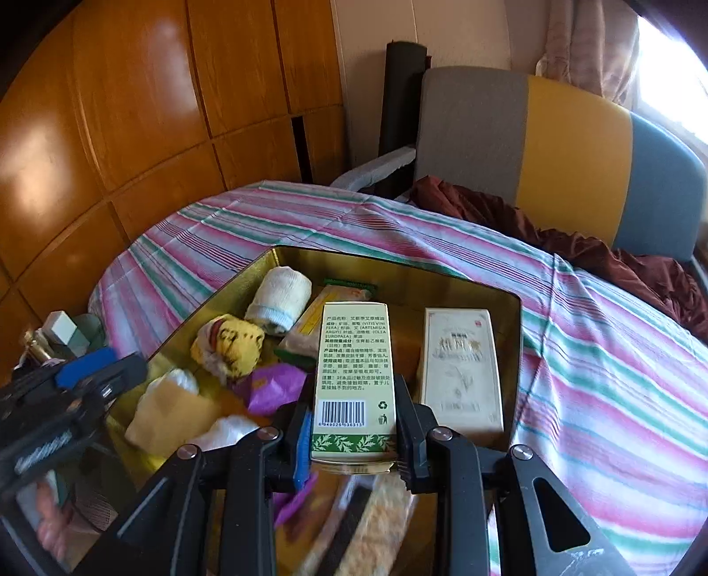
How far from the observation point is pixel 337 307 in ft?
0.411

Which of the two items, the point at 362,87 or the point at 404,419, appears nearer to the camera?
the point at 404,419

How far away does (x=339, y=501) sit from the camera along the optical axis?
0.128 metres

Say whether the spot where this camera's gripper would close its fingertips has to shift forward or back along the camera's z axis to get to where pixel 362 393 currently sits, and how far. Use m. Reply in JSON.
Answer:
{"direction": "back", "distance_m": 0.032}

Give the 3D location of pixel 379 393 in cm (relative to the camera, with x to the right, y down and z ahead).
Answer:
(1.0, 3.1, 9.7)

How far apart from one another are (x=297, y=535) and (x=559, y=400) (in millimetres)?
236

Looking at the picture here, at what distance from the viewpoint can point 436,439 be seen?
0.076 m

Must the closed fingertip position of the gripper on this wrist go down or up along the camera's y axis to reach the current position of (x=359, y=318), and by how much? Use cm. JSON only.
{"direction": "up", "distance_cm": 3.3}

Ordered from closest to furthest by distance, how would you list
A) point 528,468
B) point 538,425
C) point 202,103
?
point 528,468, point 538,425, point 202,103

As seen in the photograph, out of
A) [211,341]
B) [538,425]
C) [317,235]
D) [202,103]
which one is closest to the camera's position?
[538,425]

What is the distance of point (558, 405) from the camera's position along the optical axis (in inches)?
7.02

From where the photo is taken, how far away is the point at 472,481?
0.056 m

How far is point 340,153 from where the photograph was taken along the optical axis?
1211 millimetres

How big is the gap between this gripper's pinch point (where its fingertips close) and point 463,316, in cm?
10.8

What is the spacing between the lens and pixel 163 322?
1.018 ft

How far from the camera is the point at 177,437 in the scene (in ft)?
0.468

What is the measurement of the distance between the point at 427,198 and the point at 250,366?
16.65 inches

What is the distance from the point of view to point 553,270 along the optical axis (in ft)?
0.977

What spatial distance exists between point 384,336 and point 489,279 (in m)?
0.242

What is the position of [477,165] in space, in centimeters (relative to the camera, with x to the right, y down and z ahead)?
(41.0, -47.5, 73.4)

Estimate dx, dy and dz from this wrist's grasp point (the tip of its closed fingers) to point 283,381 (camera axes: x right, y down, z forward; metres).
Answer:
(-0.050, 0.015, 0.057)

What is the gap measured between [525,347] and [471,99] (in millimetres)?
856

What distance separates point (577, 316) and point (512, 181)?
25.88 inches

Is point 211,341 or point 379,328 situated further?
point 211,341

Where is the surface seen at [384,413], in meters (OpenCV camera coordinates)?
(0.012, 0.037, 0.092)

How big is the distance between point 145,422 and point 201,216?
0.583 meters
